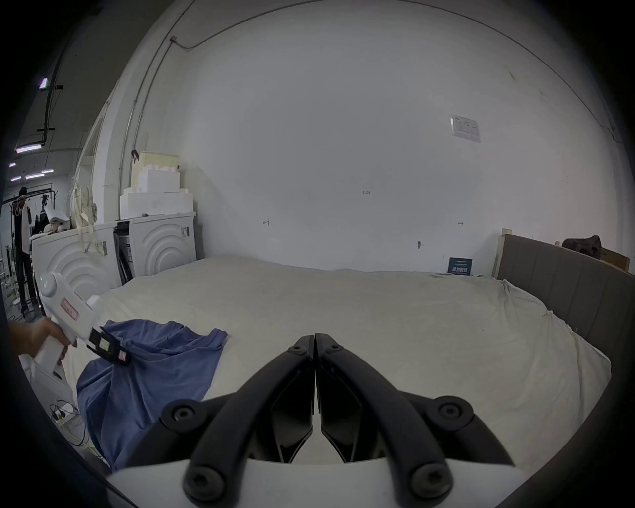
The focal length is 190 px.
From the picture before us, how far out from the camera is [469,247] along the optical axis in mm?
942

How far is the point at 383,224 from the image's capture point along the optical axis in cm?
105.5

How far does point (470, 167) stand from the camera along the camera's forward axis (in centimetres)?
83.7

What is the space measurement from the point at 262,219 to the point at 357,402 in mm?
1268

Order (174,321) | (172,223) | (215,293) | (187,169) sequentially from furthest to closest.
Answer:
1. (187,169)
2. (172,223)
3. (215,293)
4. (174,321)

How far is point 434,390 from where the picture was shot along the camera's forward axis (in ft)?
0.899

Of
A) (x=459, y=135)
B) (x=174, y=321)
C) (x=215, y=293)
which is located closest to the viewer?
(x=174, y=321)

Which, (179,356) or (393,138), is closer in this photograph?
(179,356)

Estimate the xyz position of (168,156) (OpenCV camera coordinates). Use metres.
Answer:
(-1.200, -0.786, 1.065)

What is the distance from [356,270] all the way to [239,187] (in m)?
0.979

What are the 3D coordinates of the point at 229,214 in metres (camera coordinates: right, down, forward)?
(-0.663, -0.299, 1.286)

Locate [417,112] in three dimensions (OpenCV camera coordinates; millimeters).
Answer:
(623, -885, 840)

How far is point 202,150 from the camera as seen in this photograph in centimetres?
123.4

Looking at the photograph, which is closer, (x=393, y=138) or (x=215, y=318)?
(x=215, y=318)

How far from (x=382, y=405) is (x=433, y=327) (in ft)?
1.907

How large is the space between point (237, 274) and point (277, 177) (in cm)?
66.2

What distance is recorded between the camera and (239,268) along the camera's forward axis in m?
1.049

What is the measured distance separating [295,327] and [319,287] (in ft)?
1.052

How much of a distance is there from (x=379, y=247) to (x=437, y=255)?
0.380 meters

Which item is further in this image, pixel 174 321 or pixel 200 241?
pixel 200 241

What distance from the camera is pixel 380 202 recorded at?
3.384ft

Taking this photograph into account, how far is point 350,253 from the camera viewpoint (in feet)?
3.724

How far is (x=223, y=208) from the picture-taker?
1.288m
